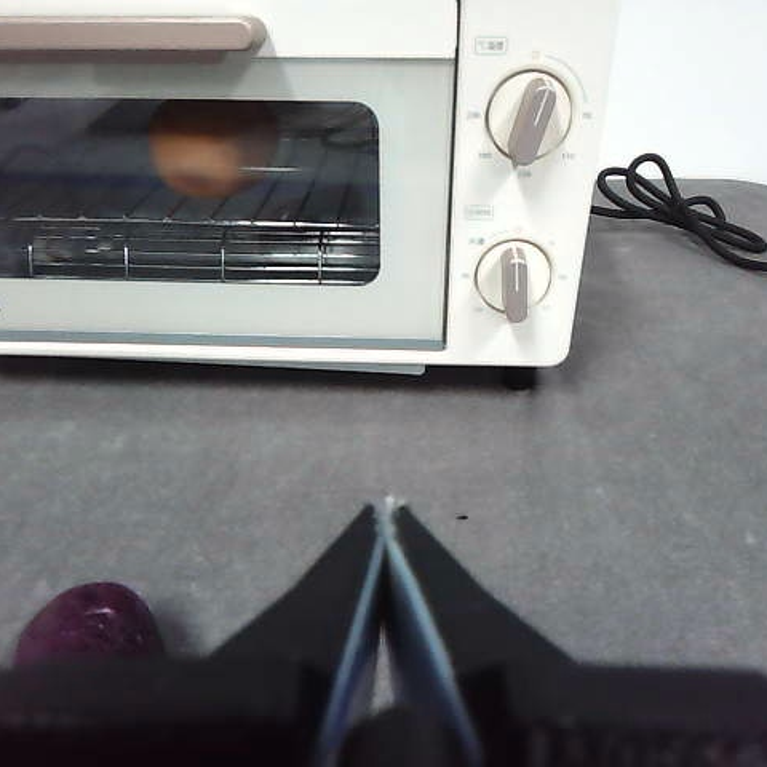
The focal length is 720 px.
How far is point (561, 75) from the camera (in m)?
0.300
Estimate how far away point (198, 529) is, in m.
0.307
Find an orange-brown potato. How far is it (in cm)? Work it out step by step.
Pixel: (206, 143)
Edge pixels: (151, 149), (275, 149)
Apparent size = 275 - 151 = 124 px
Physical size ≈ 5.6 cm
Depth = focal length * physical size / apparent size = 720 * 5.6 / 124 = 32.5 cm
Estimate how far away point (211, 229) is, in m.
0.347
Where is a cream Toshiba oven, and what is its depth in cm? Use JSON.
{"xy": [242, 182], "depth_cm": 33.4}
